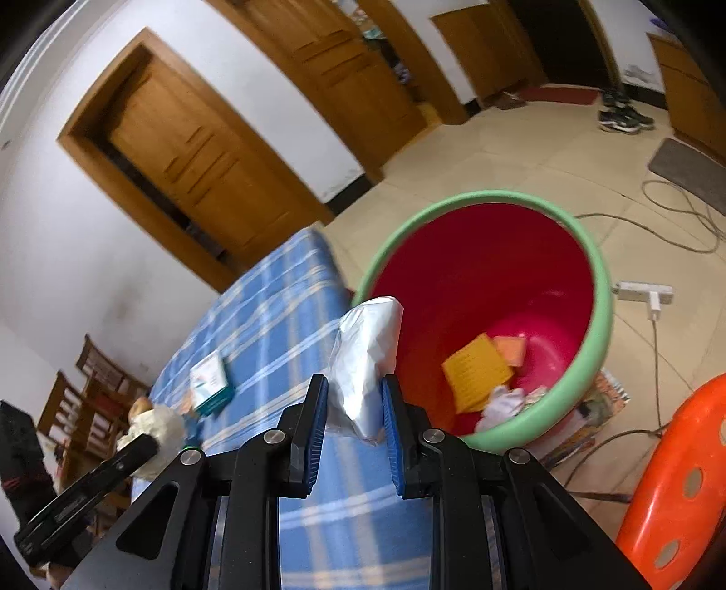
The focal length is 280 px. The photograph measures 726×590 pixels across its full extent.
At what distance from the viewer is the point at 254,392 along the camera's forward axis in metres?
0.263

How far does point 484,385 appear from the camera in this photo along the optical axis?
33.7cm

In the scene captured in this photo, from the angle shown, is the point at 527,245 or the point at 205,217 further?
the point at 205,217

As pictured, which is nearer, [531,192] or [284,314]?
[284,314]

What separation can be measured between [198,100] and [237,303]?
1.831m

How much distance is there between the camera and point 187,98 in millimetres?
1219

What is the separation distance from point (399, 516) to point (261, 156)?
74.81 inches

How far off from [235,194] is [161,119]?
0.887 metres

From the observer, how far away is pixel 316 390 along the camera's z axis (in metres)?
0.101

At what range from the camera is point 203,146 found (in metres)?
1.509

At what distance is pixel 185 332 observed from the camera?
1943mm

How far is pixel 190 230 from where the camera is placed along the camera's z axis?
6.818 ft

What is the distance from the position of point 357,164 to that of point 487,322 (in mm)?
1667

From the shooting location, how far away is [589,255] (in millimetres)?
138

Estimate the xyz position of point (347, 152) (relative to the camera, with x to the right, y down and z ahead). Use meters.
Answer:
(-0.057, -1.031, 1.629)

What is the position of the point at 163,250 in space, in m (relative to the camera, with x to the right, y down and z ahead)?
(-1.314, -0.406, 1.548)

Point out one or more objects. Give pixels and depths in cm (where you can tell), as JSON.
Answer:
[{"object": "bin", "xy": [603, 290]}, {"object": "crinkled white plastic bag", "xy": [367, 363], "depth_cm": 11.5}, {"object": "orange plastic stool", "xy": [681, 481]}]

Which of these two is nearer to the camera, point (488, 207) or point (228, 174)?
point (488, 207)
